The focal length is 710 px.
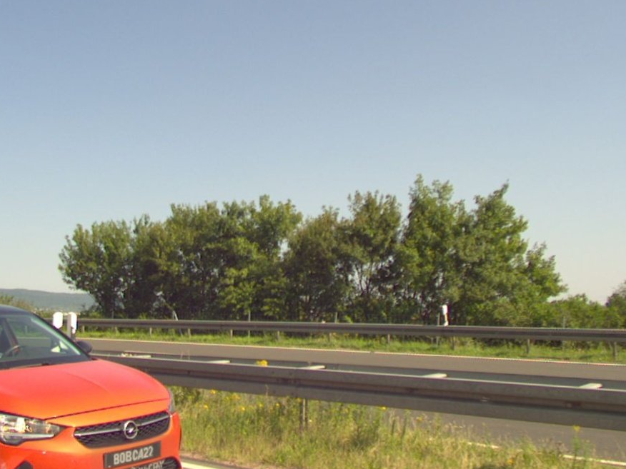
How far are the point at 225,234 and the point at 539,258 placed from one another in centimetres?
1208

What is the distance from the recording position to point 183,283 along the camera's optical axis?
30.0m

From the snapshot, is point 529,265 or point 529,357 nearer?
point 529,357

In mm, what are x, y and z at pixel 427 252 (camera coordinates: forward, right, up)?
(26028, 3896, -642)

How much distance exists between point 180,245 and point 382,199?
28.6 feet

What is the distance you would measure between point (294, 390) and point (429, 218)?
20.7m

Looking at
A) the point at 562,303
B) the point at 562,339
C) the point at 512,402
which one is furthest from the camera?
the point at 562,303

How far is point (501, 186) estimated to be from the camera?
89.7 feet

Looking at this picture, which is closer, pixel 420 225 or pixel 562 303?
pixel 562 303

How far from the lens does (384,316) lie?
1020 inches

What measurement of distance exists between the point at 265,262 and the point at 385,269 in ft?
15.2

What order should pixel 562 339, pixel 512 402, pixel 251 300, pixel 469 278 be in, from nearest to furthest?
pixel 512 402 < pixel 562 339 < pixel 469 278 < pixel 251 300

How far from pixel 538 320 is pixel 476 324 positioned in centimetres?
262

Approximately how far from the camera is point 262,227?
1157 inches

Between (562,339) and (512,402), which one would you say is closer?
(512,402)

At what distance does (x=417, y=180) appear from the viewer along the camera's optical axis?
92.1 feet

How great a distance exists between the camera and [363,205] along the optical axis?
29.4 meters

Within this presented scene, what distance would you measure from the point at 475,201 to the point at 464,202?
1.27ft

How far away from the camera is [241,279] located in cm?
2912

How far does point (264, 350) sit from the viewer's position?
901 inches

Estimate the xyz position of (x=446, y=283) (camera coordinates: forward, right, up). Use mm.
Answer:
(30091, 5265, -1947)

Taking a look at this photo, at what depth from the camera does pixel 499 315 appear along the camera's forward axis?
24.3 meters

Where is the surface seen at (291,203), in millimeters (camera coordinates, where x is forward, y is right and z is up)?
(30987, -995, 1299)
